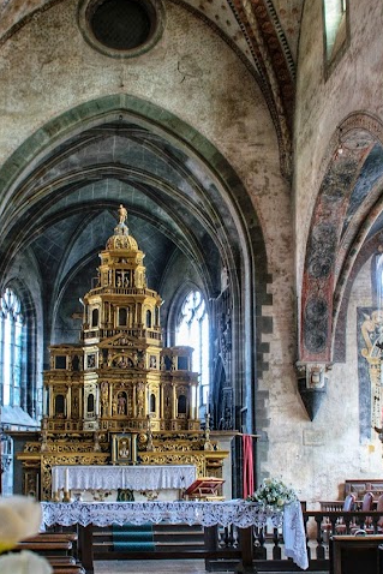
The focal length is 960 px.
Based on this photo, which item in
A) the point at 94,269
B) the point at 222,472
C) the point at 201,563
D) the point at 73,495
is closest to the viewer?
the point at 201,563

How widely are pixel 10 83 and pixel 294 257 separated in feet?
22.1

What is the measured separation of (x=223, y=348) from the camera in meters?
23.6

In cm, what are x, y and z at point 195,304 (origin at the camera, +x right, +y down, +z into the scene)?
(12, 58, 3146)

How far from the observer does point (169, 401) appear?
2335cm

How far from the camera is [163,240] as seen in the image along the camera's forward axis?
31732mm

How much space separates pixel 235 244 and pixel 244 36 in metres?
4.35

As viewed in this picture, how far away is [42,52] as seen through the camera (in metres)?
19.8

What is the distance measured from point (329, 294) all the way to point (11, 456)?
35.4ft

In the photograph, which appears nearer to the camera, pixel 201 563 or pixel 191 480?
pixel 201 563

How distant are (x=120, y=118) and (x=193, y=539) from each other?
882 centimetres

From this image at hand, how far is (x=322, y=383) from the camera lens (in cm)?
1924

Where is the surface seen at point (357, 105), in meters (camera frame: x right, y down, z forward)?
(2.52, -2.75, 14.91)

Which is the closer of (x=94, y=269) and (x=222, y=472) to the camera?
(x=222, y=472)

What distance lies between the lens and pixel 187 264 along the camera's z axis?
31.0 m

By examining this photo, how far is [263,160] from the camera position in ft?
65.8

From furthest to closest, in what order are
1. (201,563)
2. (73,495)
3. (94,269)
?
(94,269)
(73,495)
(201,563)

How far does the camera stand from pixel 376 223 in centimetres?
2223

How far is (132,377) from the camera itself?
22.8 m

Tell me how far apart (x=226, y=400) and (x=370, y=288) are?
4343 mm

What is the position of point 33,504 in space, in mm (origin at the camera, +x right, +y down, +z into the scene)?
(-164, 225, 973)

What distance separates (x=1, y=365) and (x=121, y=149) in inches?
358

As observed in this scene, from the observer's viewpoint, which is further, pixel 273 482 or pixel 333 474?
pixel 333 474
